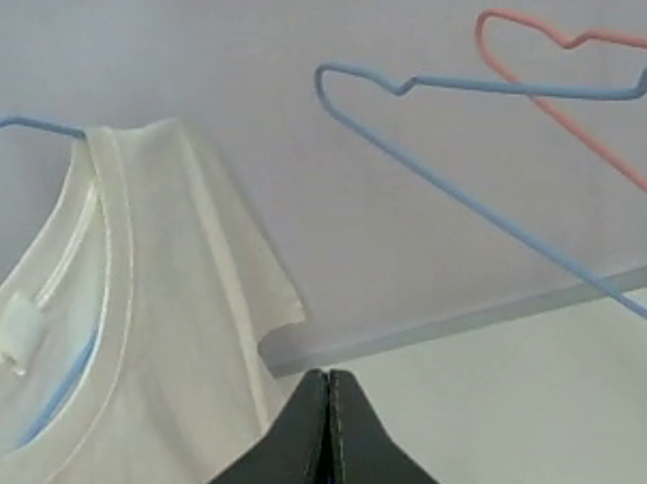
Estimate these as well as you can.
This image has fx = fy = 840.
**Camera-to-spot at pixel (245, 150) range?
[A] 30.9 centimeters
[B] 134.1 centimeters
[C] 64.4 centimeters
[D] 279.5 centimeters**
C

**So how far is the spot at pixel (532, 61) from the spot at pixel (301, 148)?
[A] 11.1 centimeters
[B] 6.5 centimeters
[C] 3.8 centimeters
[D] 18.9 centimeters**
D

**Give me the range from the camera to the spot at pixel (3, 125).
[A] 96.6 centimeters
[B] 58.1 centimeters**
B

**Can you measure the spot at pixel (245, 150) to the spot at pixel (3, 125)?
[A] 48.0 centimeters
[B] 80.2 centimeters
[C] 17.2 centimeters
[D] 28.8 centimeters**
C

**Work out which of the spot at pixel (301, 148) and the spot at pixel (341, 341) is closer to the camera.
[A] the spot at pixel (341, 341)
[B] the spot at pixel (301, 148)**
B

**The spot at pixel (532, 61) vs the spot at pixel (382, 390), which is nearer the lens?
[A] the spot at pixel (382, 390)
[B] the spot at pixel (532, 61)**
B

